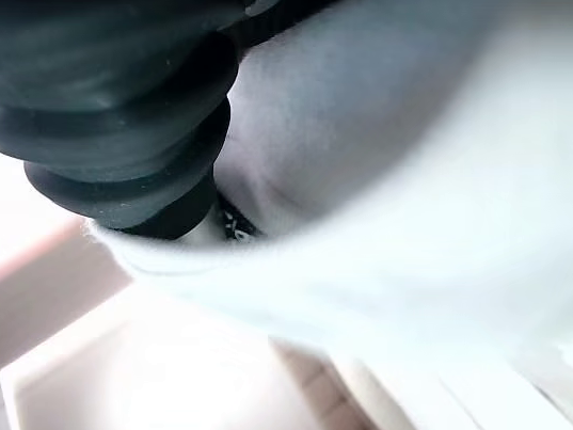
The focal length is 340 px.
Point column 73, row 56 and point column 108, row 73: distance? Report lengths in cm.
0.6 cm
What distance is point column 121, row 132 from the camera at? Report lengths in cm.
6.5 cm
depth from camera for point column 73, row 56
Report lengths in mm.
52 mm
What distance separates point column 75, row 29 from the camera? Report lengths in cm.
5.0 cm
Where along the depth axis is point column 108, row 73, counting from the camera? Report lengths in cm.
5.7 cm
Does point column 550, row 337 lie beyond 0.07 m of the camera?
yes
